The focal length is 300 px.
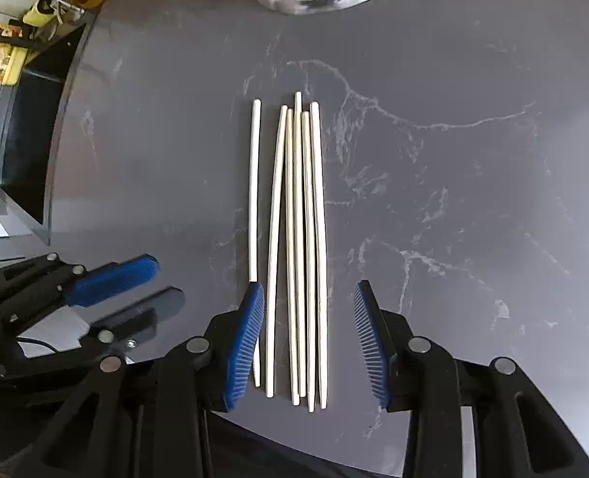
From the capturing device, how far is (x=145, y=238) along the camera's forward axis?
21.8 centimetres

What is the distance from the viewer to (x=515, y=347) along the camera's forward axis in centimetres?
13.0

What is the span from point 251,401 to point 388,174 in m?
0.18

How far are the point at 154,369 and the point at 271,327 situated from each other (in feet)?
0.37

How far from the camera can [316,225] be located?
0.537 ft

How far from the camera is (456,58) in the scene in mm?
125

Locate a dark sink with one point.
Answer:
[24, 149]

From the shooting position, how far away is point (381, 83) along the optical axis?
14.4 cm

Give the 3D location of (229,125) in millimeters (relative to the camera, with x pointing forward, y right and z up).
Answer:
(180, -43, 73)

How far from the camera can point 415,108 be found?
0.14m

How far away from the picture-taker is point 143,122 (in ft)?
0.69

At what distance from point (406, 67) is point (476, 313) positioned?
5.65 inches

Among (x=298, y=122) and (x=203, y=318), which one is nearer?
(x=298, y=122)

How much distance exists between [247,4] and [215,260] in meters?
0.19

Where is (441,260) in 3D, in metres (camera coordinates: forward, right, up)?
(0.143, 0.077, -0.013)

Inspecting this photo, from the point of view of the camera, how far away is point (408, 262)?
150 mm

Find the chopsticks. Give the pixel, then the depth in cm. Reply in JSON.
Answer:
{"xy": [297, 235], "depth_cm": 16.8}

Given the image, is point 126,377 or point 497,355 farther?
point 497,355

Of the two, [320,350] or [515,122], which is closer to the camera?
[515,122]
